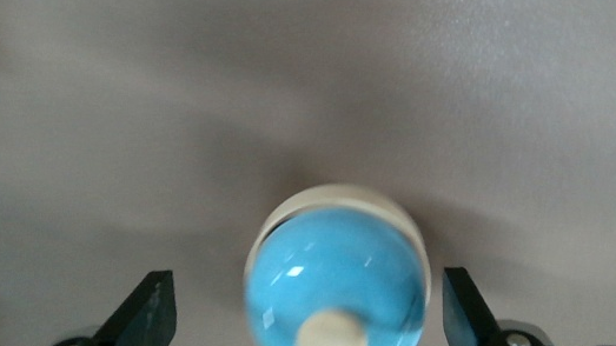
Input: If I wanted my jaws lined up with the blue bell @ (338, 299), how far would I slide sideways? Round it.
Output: Right 1 centimeter.
